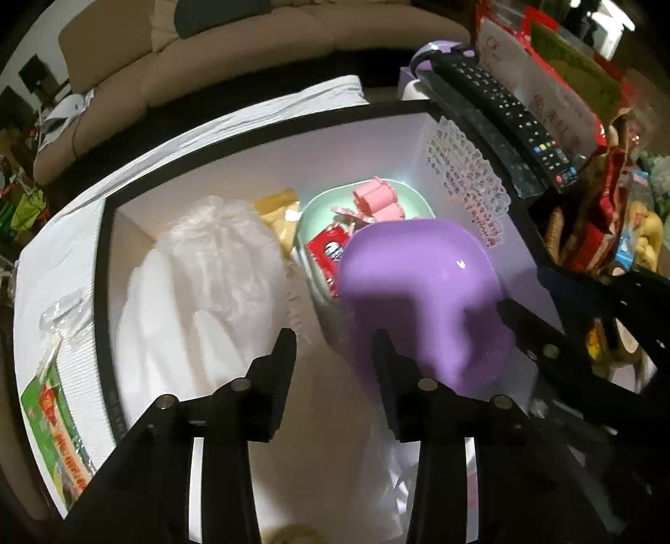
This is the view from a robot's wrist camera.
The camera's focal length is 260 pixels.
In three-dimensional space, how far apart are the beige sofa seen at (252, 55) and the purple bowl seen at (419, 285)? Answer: 783mm
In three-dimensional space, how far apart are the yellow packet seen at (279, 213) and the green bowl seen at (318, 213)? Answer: 42mm
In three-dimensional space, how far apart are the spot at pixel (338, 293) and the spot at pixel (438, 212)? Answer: 135mm
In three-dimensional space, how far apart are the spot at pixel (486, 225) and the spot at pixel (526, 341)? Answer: 103mm
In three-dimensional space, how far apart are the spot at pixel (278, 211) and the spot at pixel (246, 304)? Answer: 104mm
